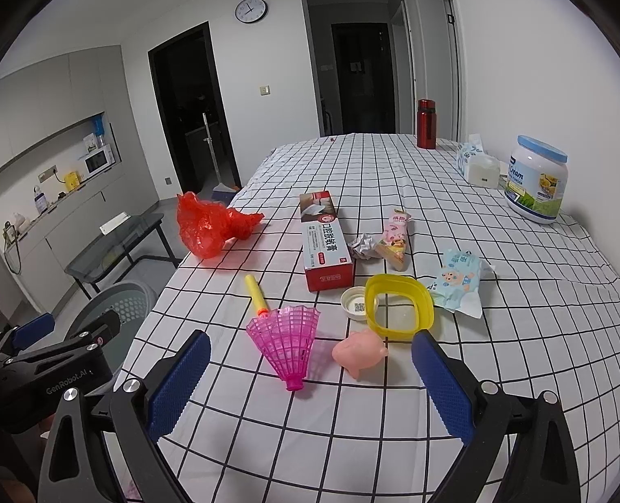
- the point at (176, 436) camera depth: 15.4cm.
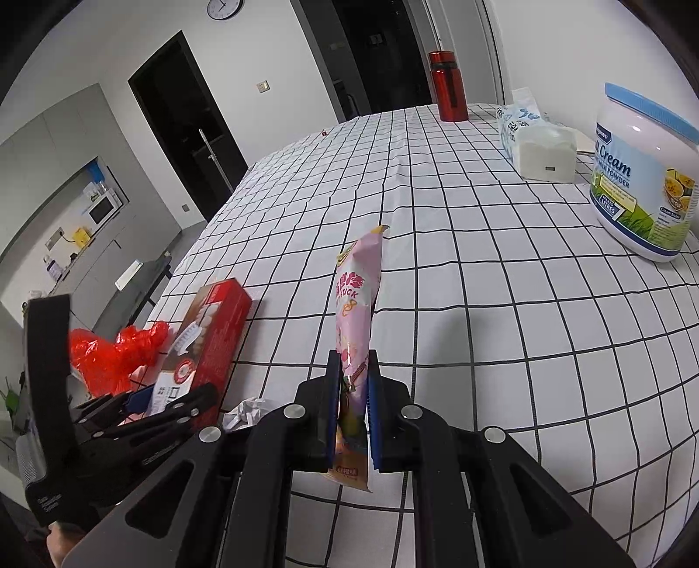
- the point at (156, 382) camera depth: 17.5cm.
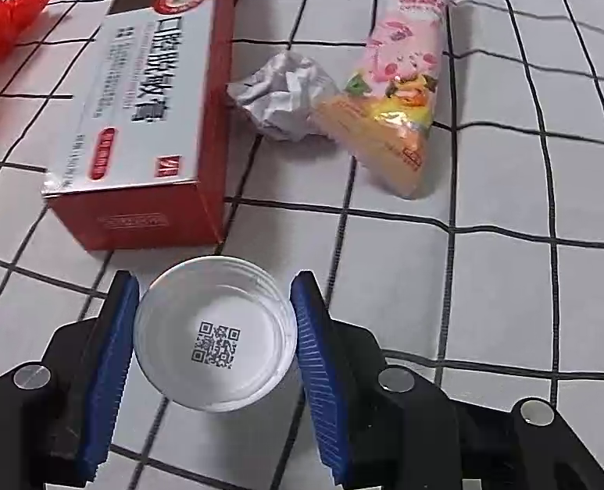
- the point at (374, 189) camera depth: 16.7cm.
